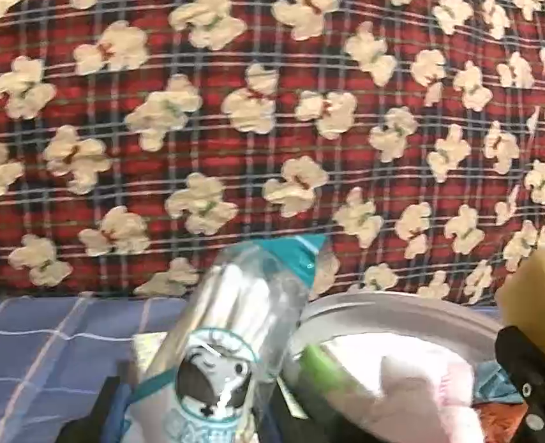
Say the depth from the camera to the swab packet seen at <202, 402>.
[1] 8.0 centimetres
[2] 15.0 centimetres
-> 1
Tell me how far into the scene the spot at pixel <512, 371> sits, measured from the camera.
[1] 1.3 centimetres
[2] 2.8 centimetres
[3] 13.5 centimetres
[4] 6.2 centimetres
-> 3
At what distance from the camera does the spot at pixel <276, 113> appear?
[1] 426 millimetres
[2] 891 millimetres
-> 1
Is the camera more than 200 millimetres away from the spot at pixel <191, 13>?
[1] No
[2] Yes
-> 2
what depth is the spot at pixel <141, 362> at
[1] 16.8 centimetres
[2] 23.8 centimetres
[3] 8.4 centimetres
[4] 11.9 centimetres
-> 2
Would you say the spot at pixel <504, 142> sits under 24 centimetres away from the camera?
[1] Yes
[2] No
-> 2
